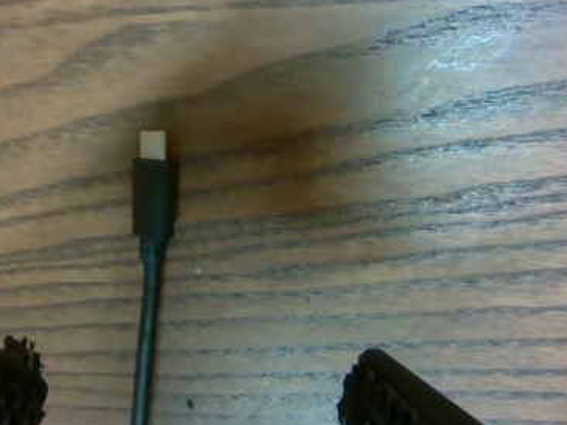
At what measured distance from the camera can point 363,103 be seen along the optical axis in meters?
0.122

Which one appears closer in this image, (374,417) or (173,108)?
(374,417)

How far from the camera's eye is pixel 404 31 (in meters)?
0.118

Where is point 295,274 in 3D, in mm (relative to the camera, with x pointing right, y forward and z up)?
(2, 130, -16)

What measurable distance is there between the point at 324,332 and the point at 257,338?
0.68 inches

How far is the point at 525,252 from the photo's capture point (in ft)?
0.409

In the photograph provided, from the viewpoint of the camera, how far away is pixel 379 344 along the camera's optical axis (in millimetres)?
132

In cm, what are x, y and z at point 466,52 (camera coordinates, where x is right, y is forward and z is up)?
(4.0, 11.8, 3.6)

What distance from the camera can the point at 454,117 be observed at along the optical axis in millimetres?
121

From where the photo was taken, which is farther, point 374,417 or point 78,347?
point 78,347

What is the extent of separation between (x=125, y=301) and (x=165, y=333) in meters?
0.014

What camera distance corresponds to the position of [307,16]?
11.9 cm

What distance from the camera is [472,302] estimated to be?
128 mm

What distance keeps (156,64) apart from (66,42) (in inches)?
1.03

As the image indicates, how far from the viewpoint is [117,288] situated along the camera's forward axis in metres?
0.136

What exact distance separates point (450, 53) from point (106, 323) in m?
0.111

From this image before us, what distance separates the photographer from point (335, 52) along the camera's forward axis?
120 mm

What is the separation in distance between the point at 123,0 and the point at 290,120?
0.053 m

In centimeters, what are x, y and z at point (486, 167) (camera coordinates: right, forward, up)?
(4.5, 12.2, 1.0)
